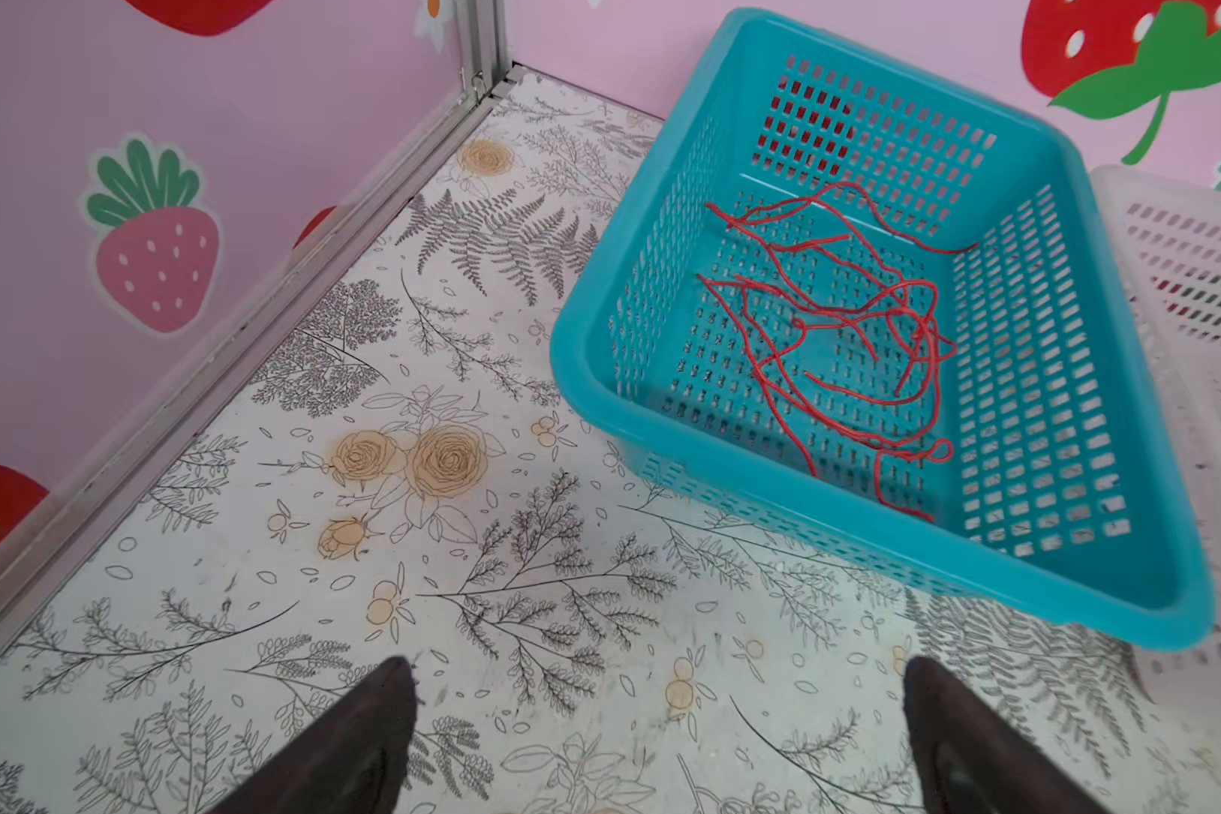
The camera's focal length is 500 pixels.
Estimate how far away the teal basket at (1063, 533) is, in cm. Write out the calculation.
Physical span ~ 26.1 cm
Edge pixels: (619, 209), (1165, 428)
Apparent span = sqrt((1165 - 619)**2 + (428 - 209)**2) = 588 px
Depth = focal length * physical span / apparent span = 500 * 26.1 / 588 = 22.2 cm
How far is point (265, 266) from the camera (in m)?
0.332
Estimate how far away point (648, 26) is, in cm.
43.6
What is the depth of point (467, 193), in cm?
36.2
